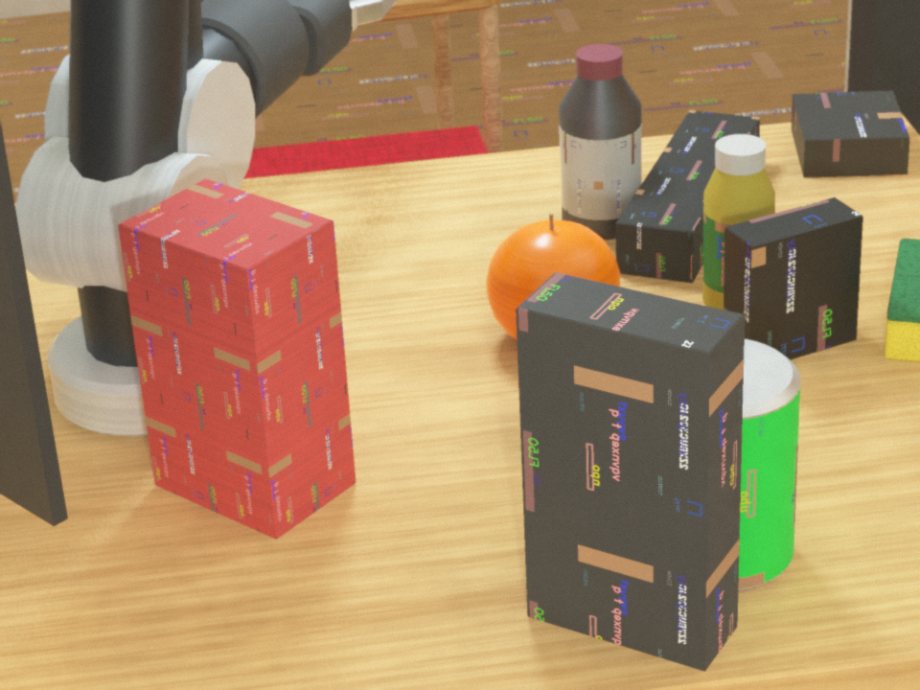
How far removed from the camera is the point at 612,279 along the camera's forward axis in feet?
4.100

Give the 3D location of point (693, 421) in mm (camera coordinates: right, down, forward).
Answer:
(104, 34, 940)

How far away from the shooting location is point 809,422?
1194mm

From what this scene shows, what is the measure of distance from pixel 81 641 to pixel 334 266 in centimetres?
22.8

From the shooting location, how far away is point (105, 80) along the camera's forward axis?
114.9 cm

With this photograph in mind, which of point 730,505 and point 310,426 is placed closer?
point 730,505

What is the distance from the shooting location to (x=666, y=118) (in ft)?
12.137

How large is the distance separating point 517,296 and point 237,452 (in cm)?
21.7

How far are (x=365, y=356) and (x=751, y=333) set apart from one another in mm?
233

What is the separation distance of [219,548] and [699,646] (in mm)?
267

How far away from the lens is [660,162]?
1411mm

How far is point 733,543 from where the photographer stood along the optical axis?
3.288ft

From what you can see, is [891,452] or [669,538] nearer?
[669,538]

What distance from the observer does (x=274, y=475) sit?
110.0 cm

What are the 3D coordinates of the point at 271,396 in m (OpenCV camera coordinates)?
(-0.096, 0.026, 1.080)

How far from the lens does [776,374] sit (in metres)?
1.029

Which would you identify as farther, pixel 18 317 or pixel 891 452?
pixel 891 452

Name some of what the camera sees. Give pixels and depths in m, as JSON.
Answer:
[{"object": "box", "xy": [676, 200], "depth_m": 1.360}]
